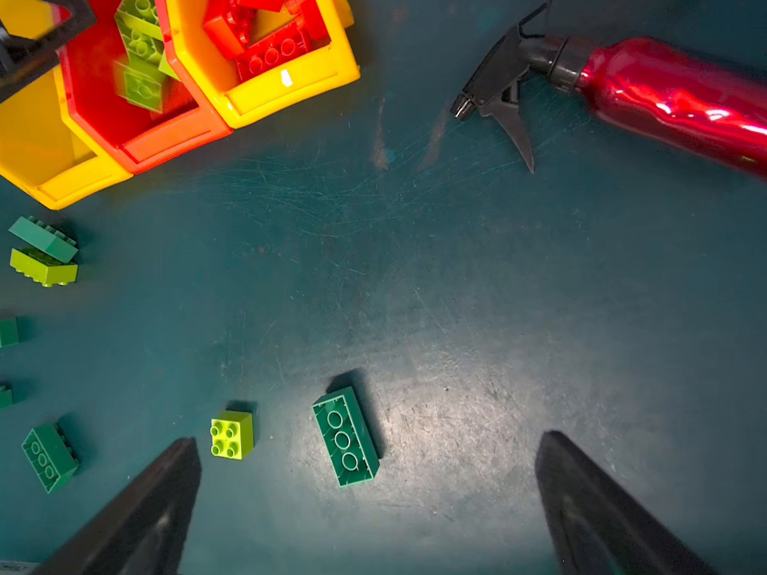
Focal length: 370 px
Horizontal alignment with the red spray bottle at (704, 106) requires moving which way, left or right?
right

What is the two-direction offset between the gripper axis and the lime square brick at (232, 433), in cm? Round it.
left 11 centimetres, down 20 centimetres

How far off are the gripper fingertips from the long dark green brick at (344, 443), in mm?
220 millimetres

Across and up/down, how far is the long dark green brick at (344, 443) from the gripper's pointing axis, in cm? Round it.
left 1 centimetre / down 17 centimetres

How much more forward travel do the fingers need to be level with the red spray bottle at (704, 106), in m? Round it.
0.14 metres

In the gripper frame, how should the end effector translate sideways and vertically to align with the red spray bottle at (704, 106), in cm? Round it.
right 19 centimetres, up 6 centimetres

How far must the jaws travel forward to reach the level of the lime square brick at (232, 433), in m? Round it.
0.16 metres

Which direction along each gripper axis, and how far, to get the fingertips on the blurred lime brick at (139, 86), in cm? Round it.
left 20 centimetres, up 6 centimetres, forward 31 centimetres

